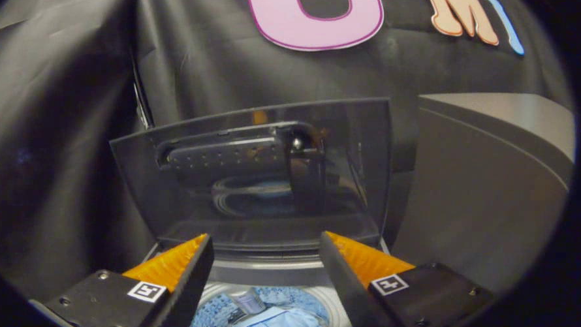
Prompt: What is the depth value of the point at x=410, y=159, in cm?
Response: About 43.1 cm

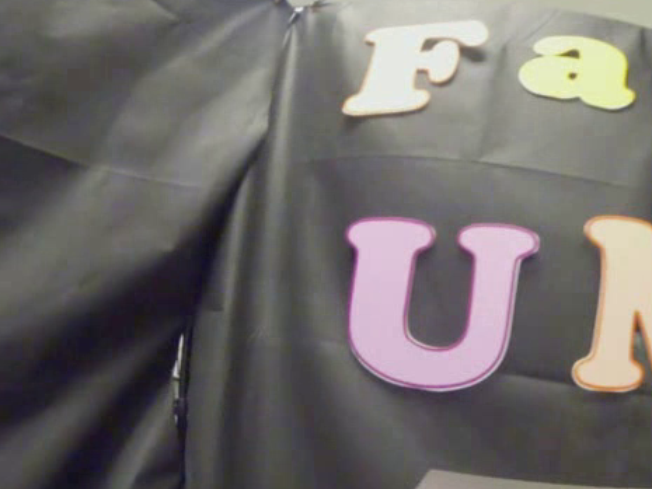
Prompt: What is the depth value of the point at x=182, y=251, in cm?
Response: About 74.2 cm

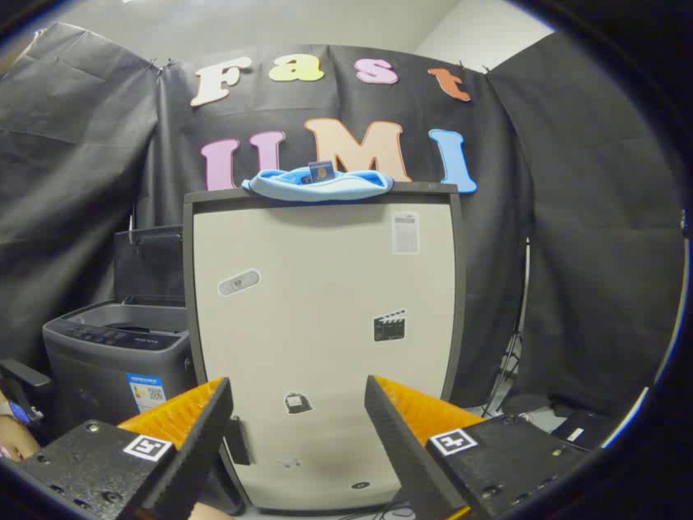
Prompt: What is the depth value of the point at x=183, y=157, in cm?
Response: About 76.8 cm

